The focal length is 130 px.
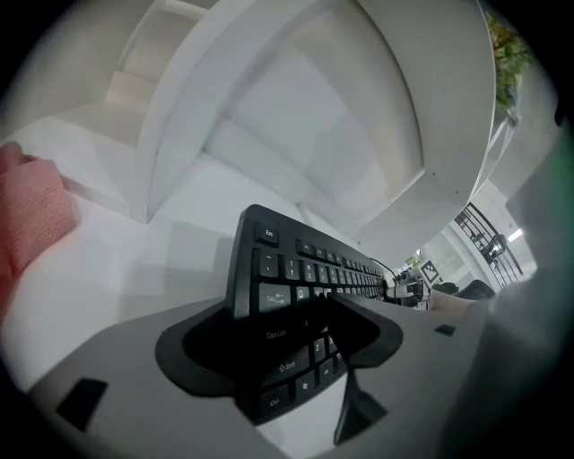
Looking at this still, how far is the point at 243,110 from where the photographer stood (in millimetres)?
210

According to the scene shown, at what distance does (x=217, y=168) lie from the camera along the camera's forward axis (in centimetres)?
23.3

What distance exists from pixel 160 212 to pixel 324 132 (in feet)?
1.18

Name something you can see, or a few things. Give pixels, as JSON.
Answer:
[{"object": "keyboard", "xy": [295, 268]}, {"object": "pink cloth", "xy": [31, 212]}]

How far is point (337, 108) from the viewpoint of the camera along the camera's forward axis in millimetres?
243

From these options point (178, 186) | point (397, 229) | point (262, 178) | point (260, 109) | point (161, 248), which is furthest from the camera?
point (397, 229)

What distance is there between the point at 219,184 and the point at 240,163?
0.10 m

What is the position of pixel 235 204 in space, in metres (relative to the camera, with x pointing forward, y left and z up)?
(0.200, 0.077, 0.038)

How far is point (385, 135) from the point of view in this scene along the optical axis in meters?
0.31

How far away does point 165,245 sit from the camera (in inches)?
3.65

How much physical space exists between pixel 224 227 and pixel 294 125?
0.883 ft

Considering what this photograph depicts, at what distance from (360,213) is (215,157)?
0.56m

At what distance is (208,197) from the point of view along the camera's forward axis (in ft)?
0.55

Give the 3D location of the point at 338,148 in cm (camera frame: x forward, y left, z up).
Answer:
(32.0, -14.4, 21.9)

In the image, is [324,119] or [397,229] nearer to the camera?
[324,119]

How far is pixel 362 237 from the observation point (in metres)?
0.60

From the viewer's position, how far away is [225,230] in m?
0.15

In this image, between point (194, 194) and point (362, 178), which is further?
point (362, 178)
